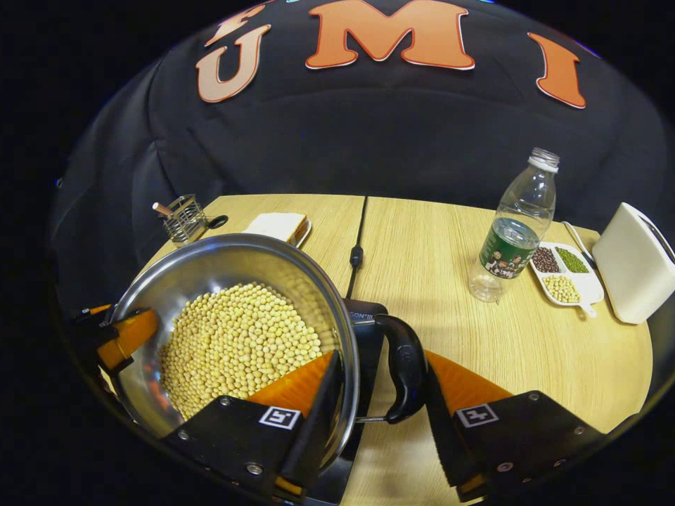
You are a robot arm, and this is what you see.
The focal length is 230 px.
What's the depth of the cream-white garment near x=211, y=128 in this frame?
I can't see the cream-white garment here.
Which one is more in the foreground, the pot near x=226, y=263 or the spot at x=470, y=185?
The pot near x=226, y=263.
